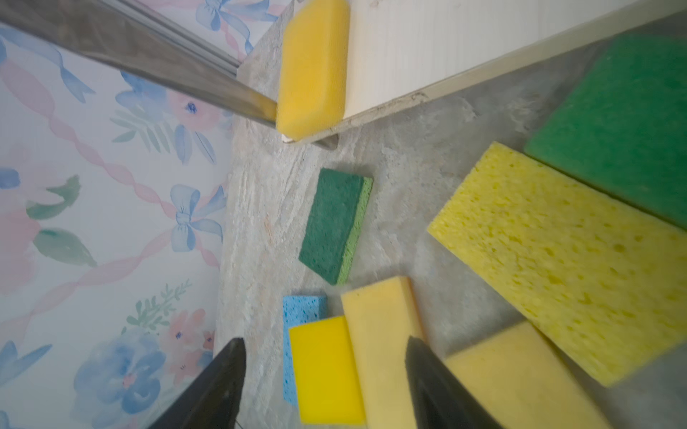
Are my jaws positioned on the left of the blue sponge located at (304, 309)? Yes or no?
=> no
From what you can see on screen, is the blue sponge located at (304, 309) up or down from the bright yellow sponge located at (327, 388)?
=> up
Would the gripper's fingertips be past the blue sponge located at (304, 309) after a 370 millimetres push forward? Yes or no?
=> yes
